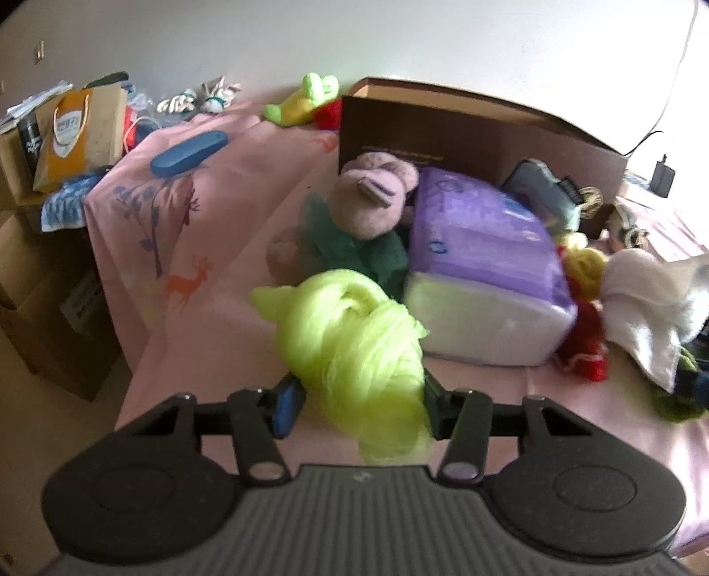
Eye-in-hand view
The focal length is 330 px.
[request] How much more distant from the viewpoint is the pink bed at (212, 248) than the purple pack at (483, 248)? Answer in a sentence.
[reply] How much farther the pink bed at (212, 248) is than the purple pack at (483, 248) from the camera: 15.9 cm.
[request] Is the spot at pixel (449, 58) in front of the spot at pixel (258, 401), as seen from the camera? (yes/no)
[reply] No.
[request] Find the distance between the spot at pixel (546, 254) and the camera. Answer in a sentence.
[reply] The spot at pixel (546, 254) has a depth from the camera of 17.8 cm.
[request] Depth to the spot at pixel (591, 111), please. Answer in a sentence.
[reply] The range from the camera to the spot at pixel (591, 111) is 55.2 cm.
[request] Relative to the camera, is the spot at pixel (305, 72) nearer than the spot at pixel (307, 88)? (yes/no)
[reply] No.
[request] how far apart the pink bed at (212, 248) and the purple pack at (483, 248)
Answer in a sentence.
[reply] The Euclidean distance from the pink bed at (212, 248) to the purple pack at (483, 248) measures 28.4 cm.
[request] how far between the spot at pixel (305, 72) and the spot at pixel (591, 111)
Answer in a sentence.
[reply] The spot at pixel (591, 111) lies at a distance from the spot at pixel (305, 72) of about 69.0 cm.
[request] Checking: how far is the spot at pixel (258, 401) from the spot at pixel (307, 88)? Answer in a sentence.
[reply] The segment joining the spot at pixel (258, 401) and the spot at pixel (307, 88) has a length of 60.7 cm.
